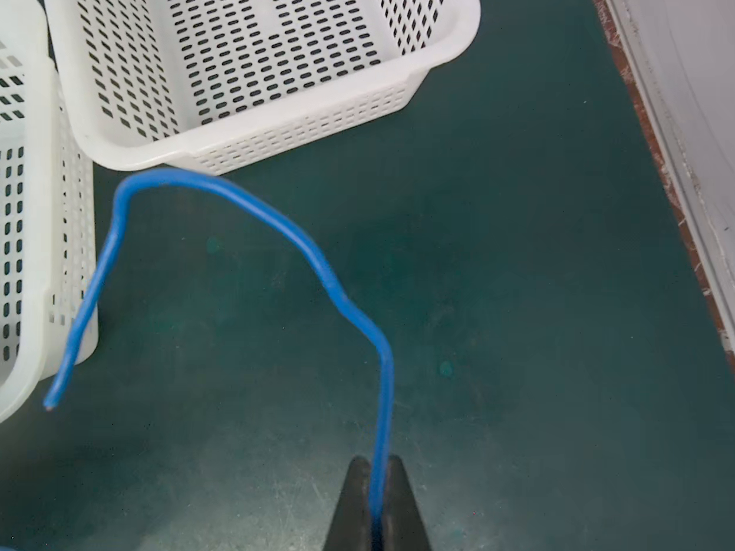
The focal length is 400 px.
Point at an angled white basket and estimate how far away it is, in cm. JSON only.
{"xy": [245, 31], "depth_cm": 37.3}
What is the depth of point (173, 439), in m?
0.294
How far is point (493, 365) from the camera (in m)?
0.304
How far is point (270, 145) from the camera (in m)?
0.317
